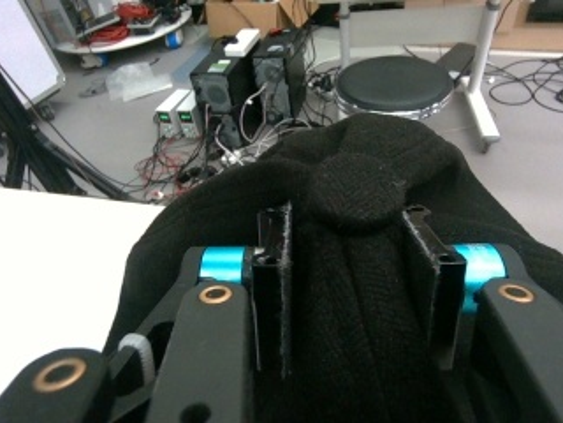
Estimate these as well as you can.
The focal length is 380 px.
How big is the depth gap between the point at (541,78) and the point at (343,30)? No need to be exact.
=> Close to 0.3 m.
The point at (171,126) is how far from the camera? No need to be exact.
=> It's roughly 1.8 m from the lens.
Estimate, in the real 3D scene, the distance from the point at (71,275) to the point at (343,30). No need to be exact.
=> It comes to 1.4 m.
